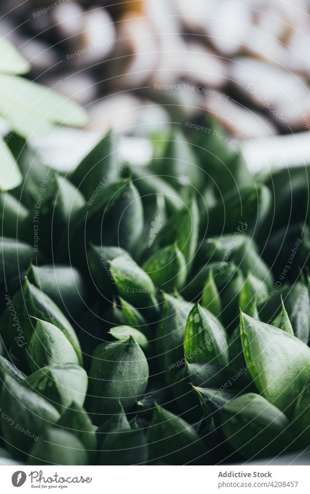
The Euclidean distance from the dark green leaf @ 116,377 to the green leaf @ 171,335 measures 1.7 cm.
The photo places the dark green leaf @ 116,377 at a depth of 16.4 cm.
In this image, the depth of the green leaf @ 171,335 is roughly 17.4 cm.
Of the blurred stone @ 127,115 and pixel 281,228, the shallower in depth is pixel 281,228.
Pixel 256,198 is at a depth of 21.3 cm.
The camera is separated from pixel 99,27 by 31.0 cm.
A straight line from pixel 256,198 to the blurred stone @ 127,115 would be 14.1 cm long.
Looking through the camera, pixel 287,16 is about 34.0 cm away.
